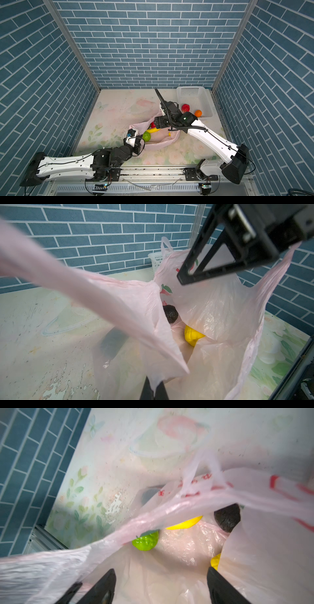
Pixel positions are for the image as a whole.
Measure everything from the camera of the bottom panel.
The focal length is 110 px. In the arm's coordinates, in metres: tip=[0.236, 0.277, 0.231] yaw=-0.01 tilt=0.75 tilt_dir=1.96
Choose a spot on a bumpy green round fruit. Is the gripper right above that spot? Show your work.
Bumpy green round fruit: pixel (146, 542)
Where the gripper would land: (185, 547)
Gap right in the picture ≈ -0.094 m
Gap up in the picture ≈ 0.011 m
Picture right, in the arm's axes = (cos(yaw), sin(yaw)) = (cos(-0.01), sin(-0.01)) = (1.000, -0.010)
Picture up, in the arm's axes = (-sin(yaw), cos(yaw)) = (0.010, 1.000)
Move = gap right × picture right + gap up × picture up = -0.094 × (1.000, -0.010) + 0.011 × (0.010, 1.000) = (-0.094, 0.012) m
Target = tip + move = (0.236, 0.277) + (-0.094, 0.012) = (0.142, 0.289) m
Distance to move = √((-0.094)² + 0.012²) = 0.095 m
Lined up (within 0.02 m)? 0.095 ≥ 0.02, so no
